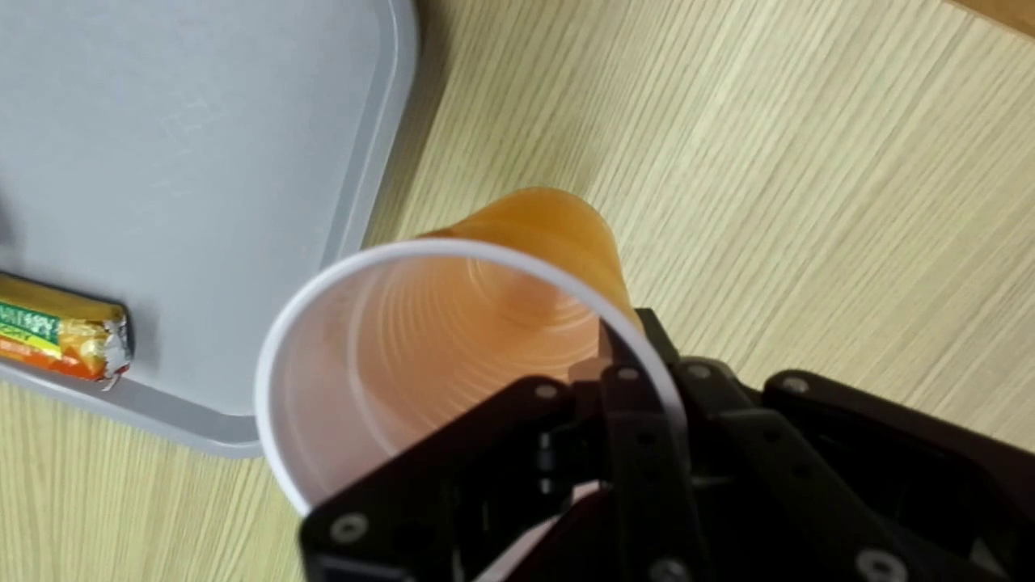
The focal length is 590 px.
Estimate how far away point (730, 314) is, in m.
0.299
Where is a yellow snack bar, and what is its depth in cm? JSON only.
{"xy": [62, 328], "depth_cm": 30.8}
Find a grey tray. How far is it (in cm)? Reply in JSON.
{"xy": [203, 111], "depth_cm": 27.4}
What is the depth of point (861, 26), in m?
0.236
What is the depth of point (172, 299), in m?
0.323
